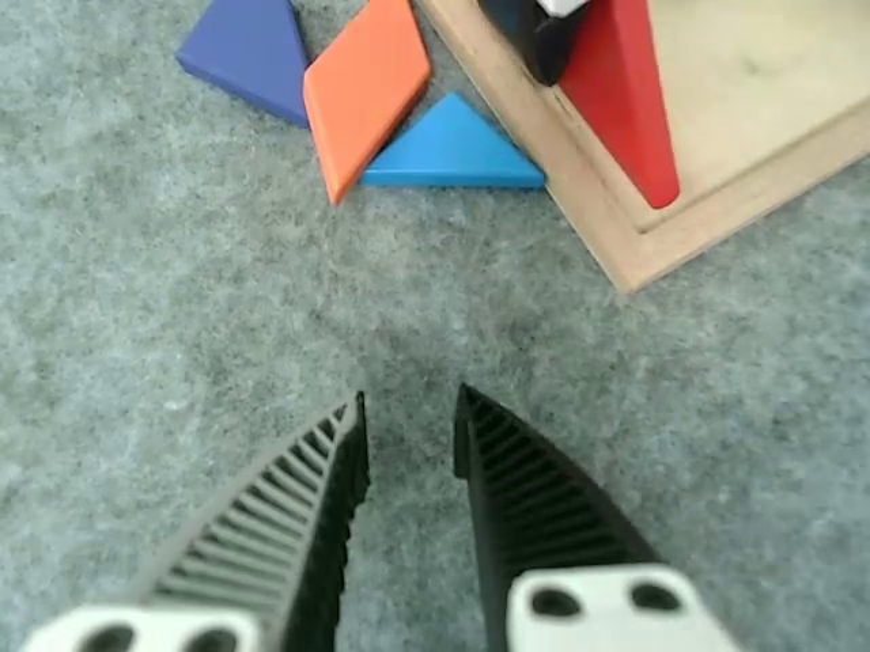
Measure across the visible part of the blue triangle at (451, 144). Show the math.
Actual span ≈ 2.4 cm
Edge pixels: (451, 185), (453, 93)
Span in pixels = √((453 − 451)² + (185 − 93)²) = 92 px
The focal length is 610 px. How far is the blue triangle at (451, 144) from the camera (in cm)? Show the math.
Depth = focal length × actual span ÷ span in pixels = 610 × 2.4 ÷ 92 = 15.9 cm
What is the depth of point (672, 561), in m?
0.138
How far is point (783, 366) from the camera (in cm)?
14.8
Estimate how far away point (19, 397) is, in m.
0.154
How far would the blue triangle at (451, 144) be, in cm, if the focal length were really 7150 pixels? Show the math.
Depth = focal length × actual span ÷ span in pixels = 7150 × 2.4 ÷ 92 = 186.5 cm
